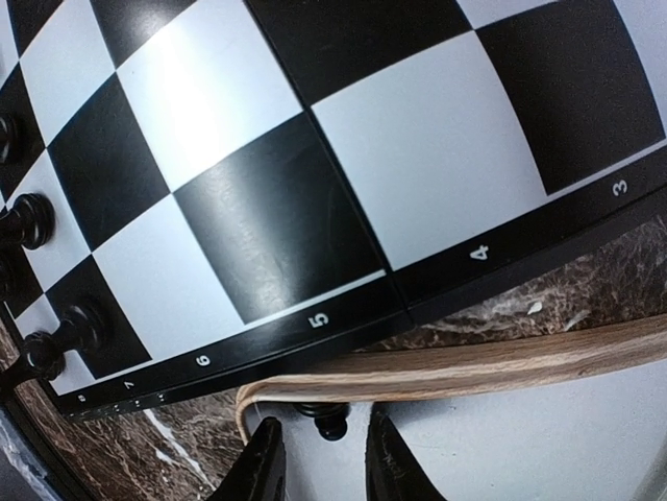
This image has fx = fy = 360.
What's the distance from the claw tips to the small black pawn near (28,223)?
101 mm
